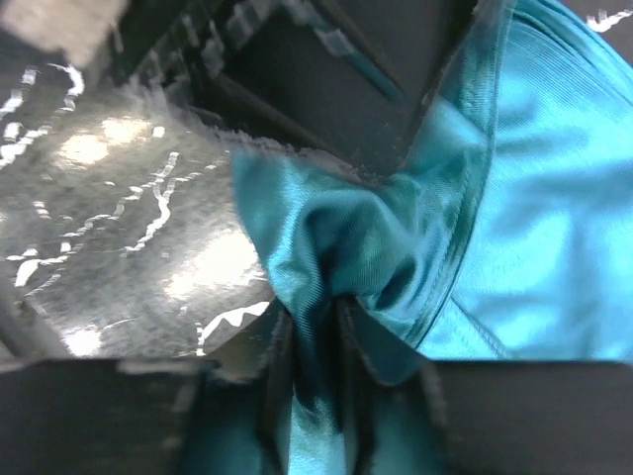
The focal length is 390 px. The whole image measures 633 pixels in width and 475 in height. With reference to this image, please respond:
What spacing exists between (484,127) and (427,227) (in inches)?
1.59

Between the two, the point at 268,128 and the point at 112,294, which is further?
the point at 112,294

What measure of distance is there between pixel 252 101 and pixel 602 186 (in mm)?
137

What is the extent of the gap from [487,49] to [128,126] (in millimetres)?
128

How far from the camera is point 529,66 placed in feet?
0.437

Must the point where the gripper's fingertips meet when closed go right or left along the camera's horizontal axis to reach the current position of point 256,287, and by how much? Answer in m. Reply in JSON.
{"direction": "left", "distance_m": 0.023}

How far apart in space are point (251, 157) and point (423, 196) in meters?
0.063

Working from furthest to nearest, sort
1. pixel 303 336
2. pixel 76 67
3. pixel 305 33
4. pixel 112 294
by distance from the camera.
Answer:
1. pixel 112 294
2. pixel 76 67
3. pixel 303 336
4. pixel 305 33

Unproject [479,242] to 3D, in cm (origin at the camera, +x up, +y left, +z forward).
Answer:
(0.0, -6.0, 14.7)

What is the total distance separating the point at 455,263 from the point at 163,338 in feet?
0.394

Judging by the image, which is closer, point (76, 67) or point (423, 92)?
point (423, 92)

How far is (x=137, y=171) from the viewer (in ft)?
0.462

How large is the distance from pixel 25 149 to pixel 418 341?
0.535ft

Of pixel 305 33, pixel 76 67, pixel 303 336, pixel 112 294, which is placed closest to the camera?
pixel 305 33

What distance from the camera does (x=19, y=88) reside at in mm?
133

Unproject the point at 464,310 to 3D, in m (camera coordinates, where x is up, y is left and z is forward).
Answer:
(-0.027, -0.057, 0.154)

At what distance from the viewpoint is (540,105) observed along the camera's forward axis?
0.447 feet

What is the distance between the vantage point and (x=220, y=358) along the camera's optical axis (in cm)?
7.7

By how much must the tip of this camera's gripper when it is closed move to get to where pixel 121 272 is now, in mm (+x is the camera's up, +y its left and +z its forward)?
(7, 76, 1)

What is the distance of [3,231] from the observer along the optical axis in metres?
0.145

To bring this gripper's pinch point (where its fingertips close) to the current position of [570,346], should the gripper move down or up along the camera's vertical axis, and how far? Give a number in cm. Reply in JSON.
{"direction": "down", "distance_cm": 2.4}

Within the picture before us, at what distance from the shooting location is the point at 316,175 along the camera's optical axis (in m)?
0.110

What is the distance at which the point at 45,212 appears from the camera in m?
0.144

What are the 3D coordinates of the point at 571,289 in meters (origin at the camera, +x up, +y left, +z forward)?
(-0.019, -0.101, 0.154)

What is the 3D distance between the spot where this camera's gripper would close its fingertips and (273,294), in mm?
18

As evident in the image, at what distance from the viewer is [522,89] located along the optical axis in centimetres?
13.5
